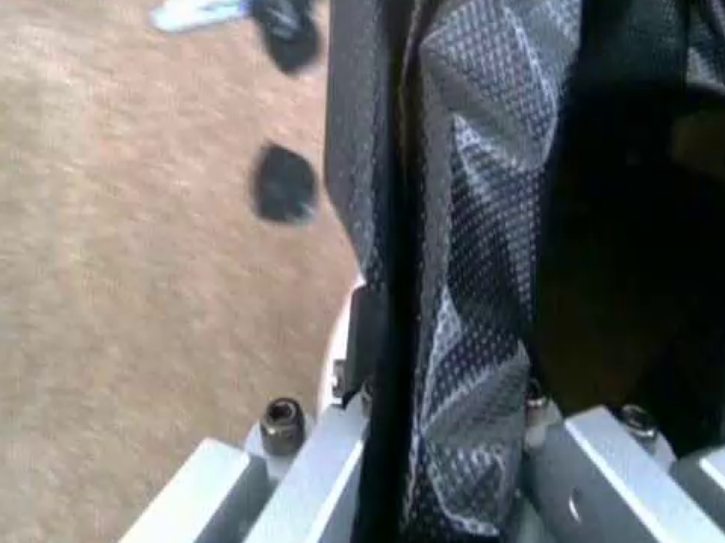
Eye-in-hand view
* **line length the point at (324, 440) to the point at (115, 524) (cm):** 35.5
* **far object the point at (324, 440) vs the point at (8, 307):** point at (8, 307)
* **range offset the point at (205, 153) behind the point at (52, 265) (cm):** 6.4
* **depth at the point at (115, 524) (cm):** 37.0
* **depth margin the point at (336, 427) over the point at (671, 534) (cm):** 2.2
